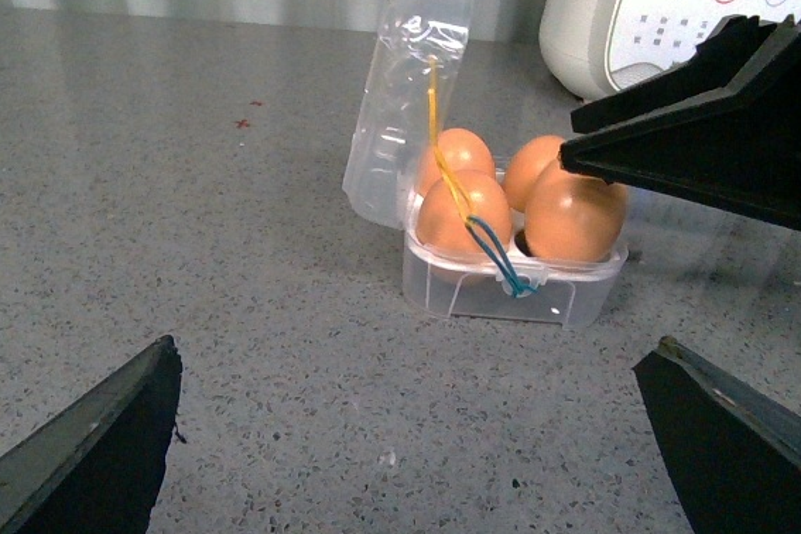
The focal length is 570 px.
<question>Align with the brown egg near (540,151): left or right?</question>
<answer>Right.</answer>
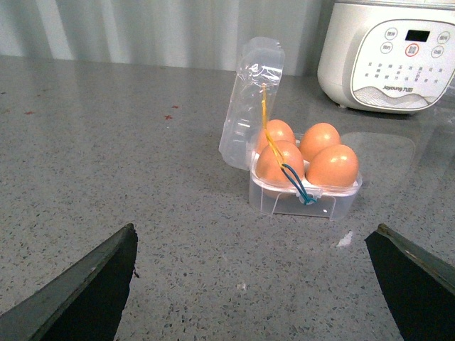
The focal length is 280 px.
<question>Align with the brown egg near (334,167): left or right?</question>
<answer>Right.</answer>
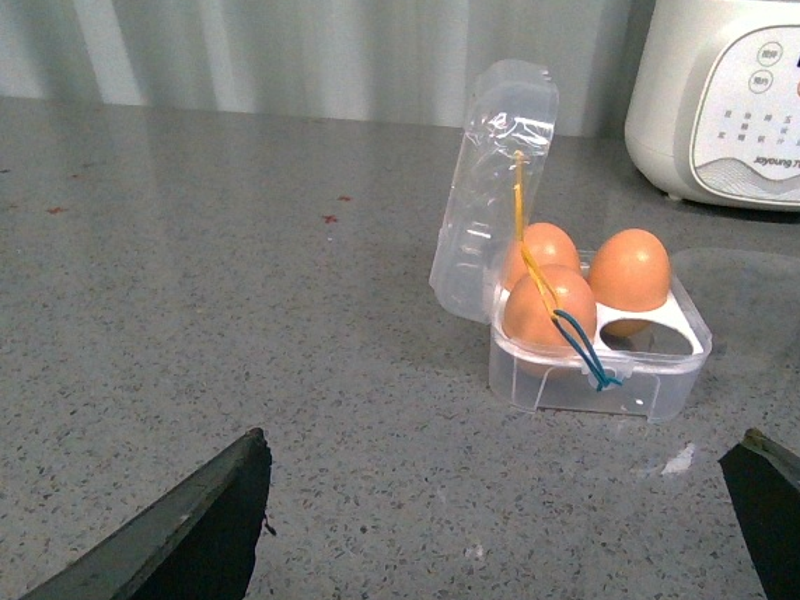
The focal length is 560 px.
<question>Align with the box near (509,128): left or right?</question>
<answer>Right.</answer>
